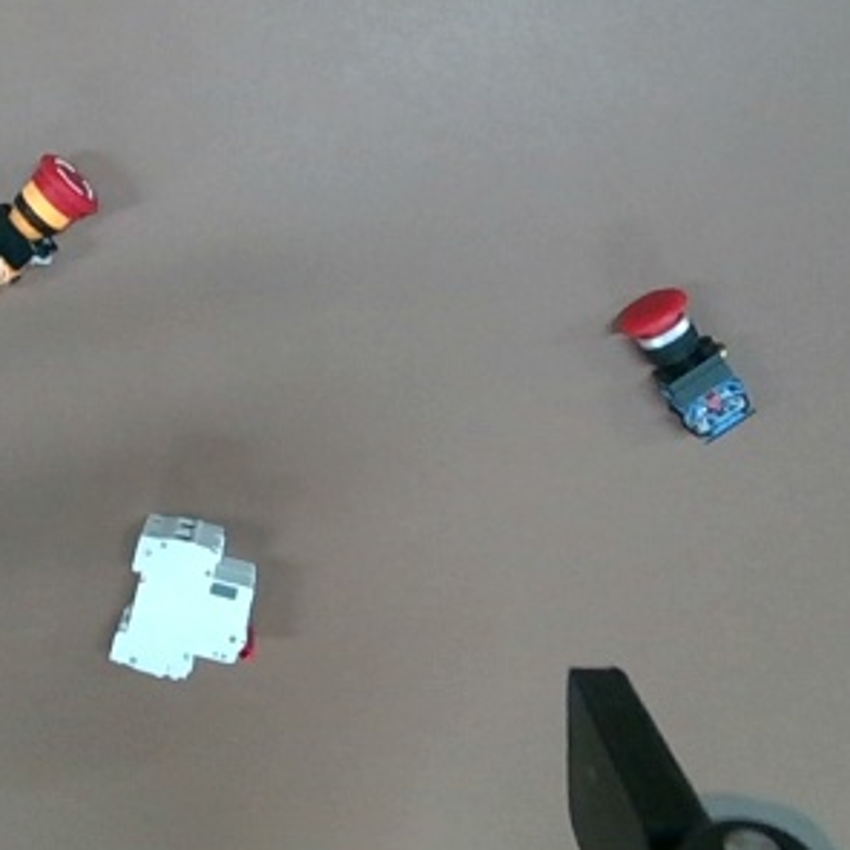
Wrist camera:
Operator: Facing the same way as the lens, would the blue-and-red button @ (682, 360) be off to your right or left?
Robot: Right
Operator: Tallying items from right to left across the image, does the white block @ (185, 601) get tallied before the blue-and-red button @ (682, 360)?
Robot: No
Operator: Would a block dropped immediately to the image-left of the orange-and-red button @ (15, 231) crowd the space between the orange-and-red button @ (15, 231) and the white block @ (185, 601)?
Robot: No
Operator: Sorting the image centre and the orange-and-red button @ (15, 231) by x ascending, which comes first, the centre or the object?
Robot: The object
